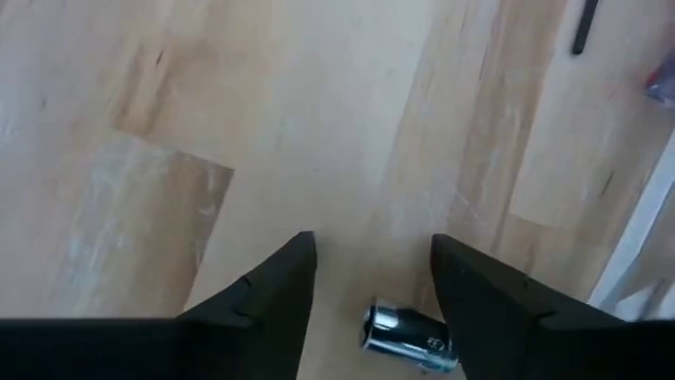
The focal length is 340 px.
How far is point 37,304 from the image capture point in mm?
125

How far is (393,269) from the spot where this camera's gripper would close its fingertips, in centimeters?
1.4

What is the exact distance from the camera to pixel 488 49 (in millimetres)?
118

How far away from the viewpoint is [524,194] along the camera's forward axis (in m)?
0.118

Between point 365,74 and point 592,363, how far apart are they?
0.101m

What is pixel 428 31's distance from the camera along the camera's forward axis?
0.390 ft

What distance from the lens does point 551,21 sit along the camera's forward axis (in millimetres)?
118

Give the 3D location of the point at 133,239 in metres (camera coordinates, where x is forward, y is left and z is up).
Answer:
(0.124, 0.077, -0.017)

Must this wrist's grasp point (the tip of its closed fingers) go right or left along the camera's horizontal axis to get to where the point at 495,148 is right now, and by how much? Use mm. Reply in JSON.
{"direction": "right", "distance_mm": 42}

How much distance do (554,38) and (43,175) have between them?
18.8 centimetres

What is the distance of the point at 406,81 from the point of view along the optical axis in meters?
0.118

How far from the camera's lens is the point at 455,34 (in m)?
0.118

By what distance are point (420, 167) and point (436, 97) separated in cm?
2.5

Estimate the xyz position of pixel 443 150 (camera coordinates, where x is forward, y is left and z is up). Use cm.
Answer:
(11.7, -3.5, 1.4)

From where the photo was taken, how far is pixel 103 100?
4.67 inches

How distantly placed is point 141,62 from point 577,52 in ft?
0.498

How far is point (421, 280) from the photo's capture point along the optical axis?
11.8 cm

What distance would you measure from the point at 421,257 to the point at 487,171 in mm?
37

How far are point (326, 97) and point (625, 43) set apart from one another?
0.106 metres

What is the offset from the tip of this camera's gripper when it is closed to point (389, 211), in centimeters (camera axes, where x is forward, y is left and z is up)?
(0.8, -0.6, 1.2)

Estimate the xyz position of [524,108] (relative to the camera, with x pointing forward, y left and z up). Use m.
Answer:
(0.118, -0.063, 0.029)

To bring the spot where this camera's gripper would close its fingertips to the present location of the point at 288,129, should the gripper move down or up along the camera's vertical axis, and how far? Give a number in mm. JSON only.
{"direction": "up", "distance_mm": 41}
